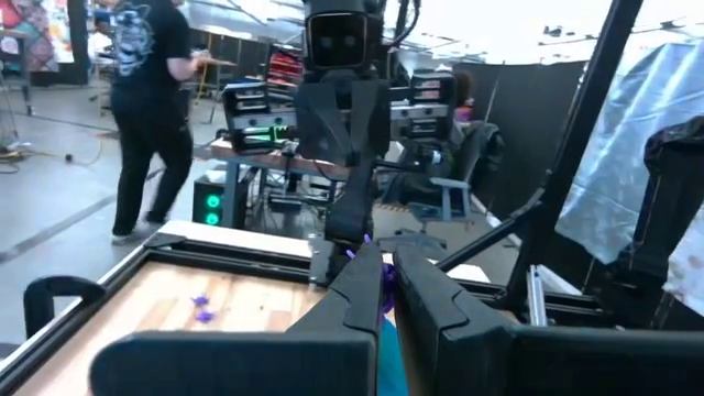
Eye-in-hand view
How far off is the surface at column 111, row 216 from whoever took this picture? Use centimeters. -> approx. 265.9 centimeters
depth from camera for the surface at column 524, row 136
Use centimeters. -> approx. 341.3 centimeters
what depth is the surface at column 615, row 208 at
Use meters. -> approx. 2.296 meters
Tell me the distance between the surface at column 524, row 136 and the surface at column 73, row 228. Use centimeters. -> approx. 378.2 centimeters
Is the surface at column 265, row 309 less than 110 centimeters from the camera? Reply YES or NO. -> YES
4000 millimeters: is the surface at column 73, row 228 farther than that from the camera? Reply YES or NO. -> NO
